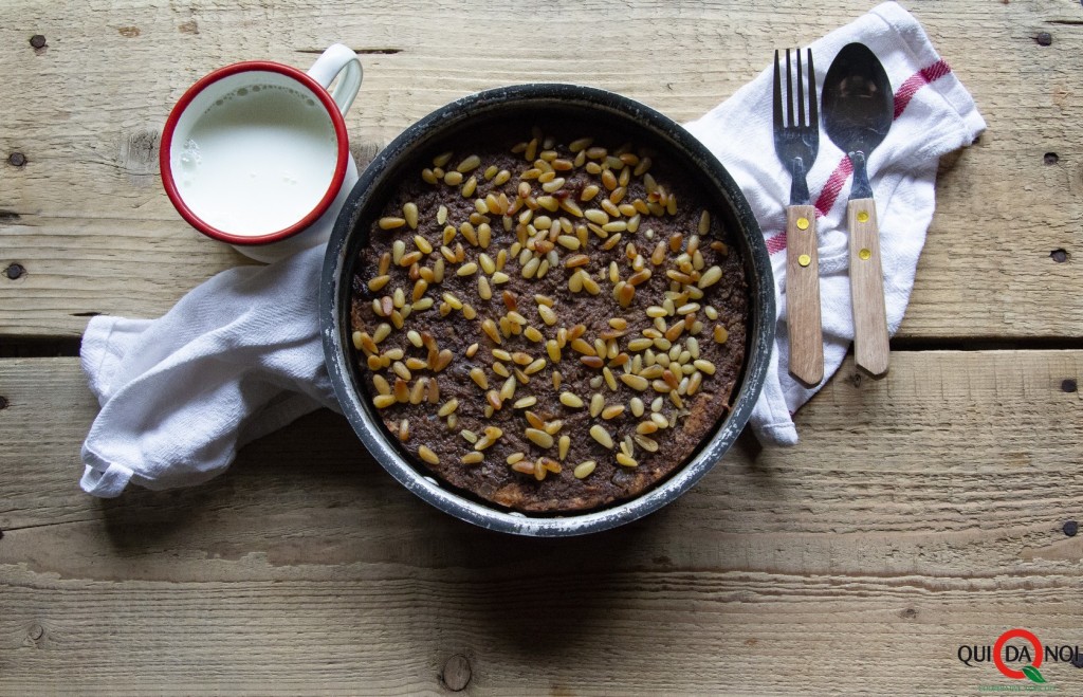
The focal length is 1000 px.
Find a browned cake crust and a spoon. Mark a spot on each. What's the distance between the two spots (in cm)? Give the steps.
Browned cake crust: at (543, 323), depth ≈ 56.1 cm
Spoon: at (857, 138), depth ≈ 60.1 cm
Gap across the image ≈ 22.0 cm
Depth gap = 60.1 - 56.1 = 4.0 cm
Total distance = √(gap across the image² + depth gap²) = √(22.0² + 4.0²) = 22.4 cm
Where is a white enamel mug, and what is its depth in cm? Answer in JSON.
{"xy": [264, 153], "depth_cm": 55.9}
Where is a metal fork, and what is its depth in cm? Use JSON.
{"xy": [801, 215], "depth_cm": 58.7}
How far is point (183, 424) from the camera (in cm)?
59.1
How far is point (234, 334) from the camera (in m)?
0.576
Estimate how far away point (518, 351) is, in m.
0.559
